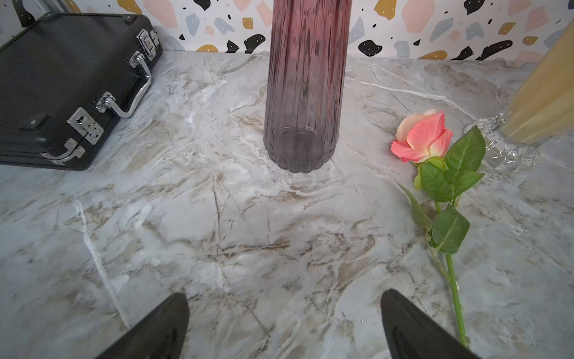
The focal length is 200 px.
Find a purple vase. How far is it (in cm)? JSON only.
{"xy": [309, 30], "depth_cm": 16.0}
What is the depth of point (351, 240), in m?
0.24
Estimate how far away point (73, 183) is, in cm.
27.6
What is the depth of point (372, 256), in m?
0.23
